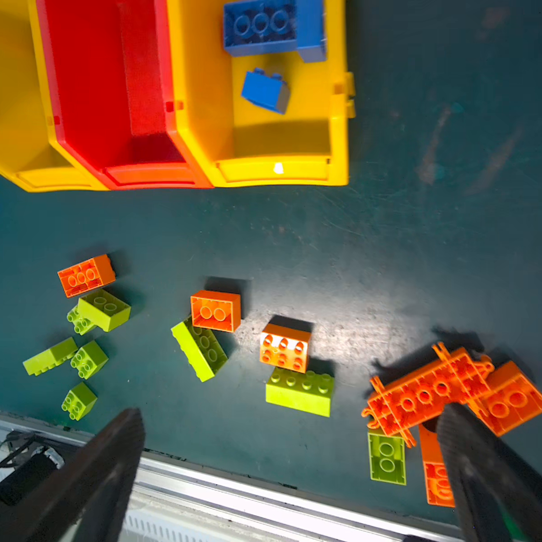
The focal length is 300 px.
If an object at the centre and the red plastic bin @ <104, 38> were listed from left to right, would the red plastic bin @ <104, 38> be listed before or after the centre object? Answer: before
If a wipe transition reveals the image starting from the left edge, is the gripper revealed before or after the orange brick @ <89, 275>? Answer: after
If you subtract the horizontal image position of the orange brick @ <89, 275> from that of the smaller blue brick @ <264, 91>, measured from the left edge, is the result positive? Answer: yes
